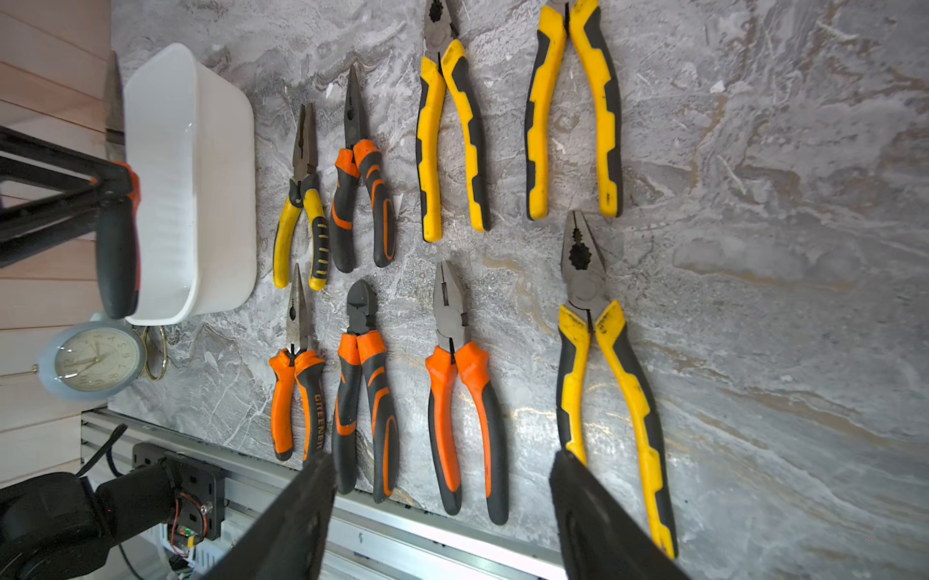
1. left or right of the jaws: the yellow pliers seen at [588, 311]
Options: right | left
right
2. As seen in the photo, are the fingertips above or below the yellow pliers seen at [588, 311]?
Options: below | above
below
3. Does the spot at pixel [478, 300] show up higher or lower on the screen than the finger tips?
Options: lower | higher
higher
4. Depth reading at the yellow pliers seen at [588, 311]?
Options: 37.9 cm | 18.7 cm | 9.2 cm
18.7 cm
